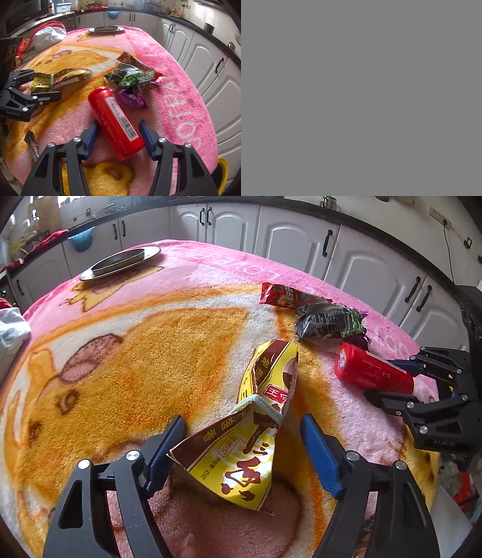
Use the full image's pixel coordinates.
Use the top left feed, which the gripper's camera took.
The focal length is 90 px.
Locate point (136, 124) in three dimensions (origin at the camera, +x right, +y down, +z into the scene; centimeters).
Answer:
(2.3, 3.5, 12.2)

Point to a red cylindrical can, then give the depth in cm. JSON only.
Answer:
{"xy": [114, 123], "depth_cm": 9.0}

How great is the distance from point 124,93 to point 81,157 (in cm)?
8.9

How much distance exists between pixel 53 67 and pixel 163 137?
285mm

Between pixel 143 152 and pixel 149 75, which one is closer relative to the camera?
pixel 143 152

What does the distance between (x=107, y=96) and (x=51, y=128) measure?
4.03 inches

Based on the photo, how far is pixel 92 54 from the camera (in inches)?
8.85

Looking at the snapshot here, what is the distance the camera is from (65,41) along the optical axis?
0.328 meters

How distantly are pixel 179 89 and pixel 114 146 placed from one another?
0.556 feet

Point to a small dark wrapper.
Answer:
(32, 145)

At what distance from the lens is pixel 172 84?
0.172m

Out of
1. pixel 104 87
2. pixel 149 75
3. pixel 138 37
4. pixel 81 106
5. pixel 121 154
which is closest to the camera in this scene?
pixel 121 154

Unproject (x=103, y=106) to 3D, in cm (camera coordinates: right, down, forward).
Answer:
(-1.8, 0.8, 9.8)

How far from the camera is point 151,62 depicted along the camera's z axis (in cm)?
21.3

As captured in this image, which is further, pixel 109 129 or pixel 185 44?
pixel 185 44

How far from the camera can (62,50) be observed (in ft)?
0.842

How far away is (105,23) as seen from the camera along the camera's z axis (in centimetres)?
101.4

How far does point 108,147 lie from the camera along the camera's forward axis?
10.2cm

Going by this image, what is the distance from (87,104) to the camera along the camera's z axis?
13.6cm
